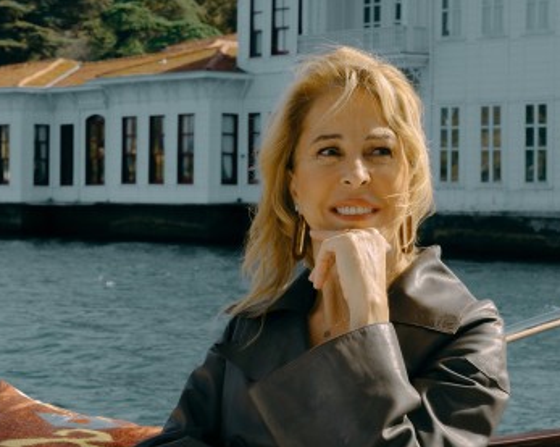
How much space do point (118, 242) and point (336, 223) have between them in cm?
2786

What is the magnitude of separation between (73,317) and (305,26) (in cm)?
1132

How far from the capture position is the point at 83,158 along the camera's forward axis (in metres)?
30.7

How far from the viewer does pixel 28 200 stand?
3154cm

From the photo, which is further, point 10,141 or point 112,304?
point 10,141

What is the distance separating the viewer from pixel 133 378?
478 inches

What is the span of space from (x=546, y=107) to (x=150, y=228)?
355 inches

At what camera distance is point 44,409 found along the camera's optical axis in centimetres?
190

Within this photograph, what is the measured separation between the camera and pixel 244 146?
1088 inches

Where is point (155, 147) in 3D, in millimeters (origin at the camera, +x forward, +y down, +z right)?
(28731, -1345, -2205)

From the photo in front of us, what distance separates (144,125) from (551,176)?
9337 mm

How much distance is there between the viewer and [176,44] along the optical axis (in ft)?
119

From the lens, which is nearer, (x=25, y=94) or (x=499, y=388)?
(x=499, y=388)

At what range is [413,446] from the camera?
1.41 m

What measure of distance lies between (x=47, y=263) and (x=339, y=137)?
22.1m

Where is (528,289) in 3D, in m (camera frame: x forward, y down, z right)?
(17.61, 0.73, 2.73)

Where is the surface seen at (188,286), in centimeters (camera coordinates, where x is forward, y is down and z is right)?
(1917, 75, -109)

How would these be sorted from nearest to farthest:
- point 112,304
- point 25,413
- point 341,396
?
point 341,396
point 25,413
point 112,304

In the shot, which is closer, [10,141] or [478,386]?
[478,386]

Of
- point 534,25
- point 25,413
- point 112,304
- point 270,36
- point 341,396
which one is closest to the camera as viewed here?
point 341,396

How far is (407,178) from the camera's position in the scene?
1.67 meters

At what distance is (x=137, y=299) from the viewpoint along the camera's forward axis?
17.7 m

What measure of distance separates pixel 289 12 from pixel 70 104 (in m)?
5.98
